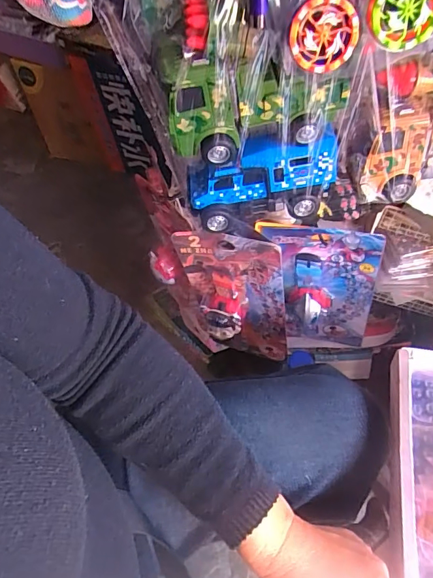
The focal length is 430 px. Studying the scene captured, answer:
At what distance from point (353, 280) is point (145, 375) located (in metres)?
0.338

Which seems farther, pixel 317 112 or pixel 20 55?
pixel 20 55

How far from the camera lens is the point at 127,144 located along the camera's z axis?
1.190 meters

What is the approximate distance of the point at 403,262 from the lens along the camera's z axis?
0.619 metres

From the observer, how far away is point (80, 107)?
117.1cm

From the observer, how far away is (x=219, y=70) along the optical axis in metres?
0.301

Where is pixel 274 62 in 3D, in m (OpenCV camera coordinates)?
(0.042, -0.163, 0.299)

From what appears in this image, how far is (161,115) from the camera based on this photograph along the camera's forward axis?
0.354m

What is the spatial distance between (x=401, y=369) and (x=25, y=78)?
4.004 ft

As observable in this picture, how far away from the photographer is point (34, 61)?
114.5cm

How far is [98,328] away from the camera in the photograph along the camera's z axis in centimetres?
29.8

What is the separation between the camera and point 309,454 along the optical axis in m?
0.384

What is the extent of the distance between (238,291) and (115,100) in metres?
0.738

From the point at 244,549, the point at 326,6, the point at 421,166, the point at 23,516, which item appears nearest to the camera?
the point at 23,516

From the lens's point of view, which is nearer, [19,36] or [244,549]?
[244,549]

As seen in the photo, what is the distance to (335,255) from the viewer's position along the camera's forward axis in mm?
514

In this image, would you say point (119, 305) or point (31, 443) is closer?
point (31, 443)

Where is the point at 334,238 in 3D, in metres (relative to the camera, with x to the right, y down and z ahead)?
(0.137, -0.058, 0.486)

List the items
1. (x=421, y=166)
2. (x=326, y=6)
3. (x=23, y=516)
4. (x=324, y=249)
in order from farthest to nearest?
(x=324, y=249) → (x=421, y=166) → (x=326, y=6) → (x=23, y=516)

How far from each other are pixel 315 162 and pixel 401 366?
209 mm

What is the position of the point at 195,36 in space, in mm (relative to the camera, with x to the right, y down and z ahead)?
(-14, -175, 291)

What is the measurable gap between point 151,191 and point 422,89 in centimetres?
34.7

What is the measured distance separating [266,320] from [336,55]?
39.5 centimetres
